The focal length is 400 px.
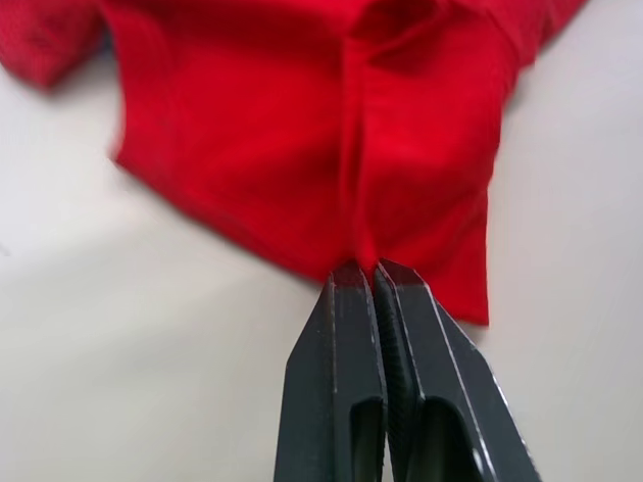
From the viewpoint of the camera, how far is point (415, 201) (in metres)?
0.109

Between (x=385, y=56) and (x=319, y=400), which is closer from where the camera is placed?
(x=319, y=400)

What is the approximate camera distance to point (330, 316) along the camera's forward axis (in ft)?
0.226

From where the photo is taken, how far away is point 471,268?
11.8 centimetres

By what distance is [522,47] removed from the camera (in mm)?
152

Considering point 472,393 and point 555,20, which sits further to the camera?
point 555,20

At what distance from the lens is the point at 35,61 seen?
161mm

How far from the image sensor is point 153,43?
15.3 centimetres

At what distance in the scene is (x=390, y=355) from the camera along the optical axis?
67mm

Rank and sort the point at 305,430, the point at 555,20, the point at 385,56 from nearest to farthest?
the point at 305,430 → the point at 385,56 → the point at 555,20

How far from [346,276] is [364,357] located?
0.82 inches

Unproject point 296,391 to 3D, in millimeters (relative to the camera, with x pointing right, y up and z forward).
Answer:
(-4, -22, 59)

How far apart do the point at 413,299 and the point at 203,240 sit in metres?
0.084

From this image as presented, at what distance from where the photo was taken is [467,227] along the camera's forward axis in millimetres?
120

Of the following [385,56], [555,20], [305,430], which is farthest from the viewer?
[555,20]

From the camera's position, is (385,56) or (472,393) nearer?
(472,393)

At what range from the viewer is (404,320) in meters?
0.067

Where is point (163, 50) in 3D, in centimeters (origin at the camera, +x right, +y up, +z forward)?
(-6.1, 7.3, 15.3)

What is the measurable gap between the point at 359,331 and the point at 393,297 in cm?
1.1

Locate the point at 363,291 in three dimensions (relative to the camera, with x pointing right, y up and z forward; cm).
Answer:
(0.8, -0.9, 7.3)

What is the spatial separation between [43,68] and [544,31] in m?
0.217
